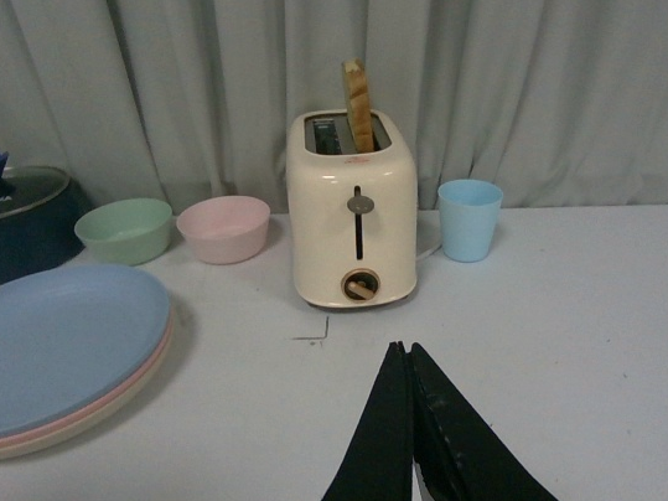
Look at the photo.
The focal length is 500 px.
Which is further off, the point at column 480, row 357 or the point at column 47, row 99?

the point at column 47, row 99

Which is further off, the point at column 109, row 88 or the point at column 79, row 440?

the point at column 109, row 88

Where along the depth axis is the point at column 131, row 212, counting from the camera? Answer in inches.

27 in

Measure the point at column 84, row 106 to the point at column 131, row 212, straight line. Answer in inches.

6 in

